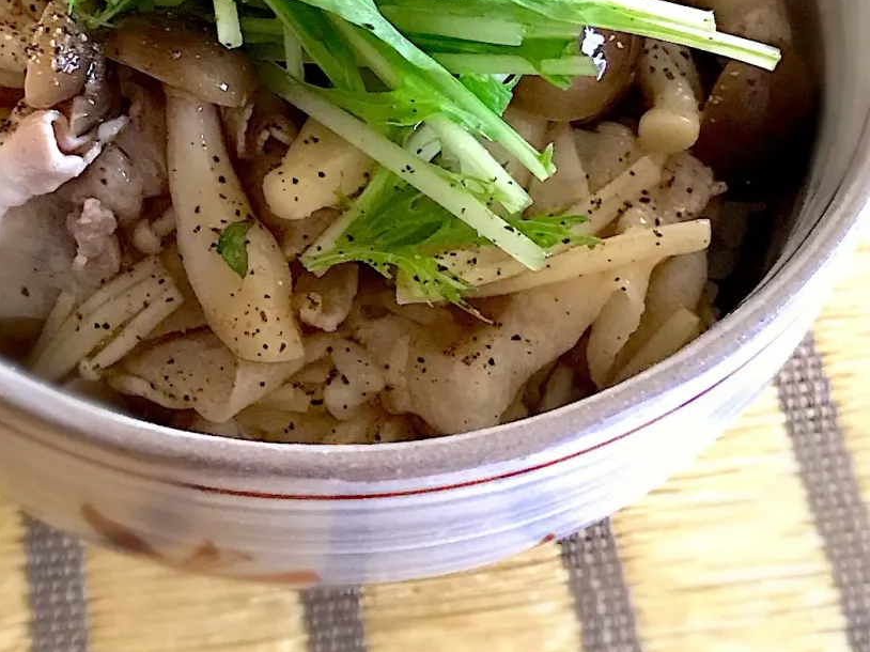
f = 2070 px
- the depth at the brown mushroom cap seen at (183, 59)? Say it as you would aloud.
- Ten inches.
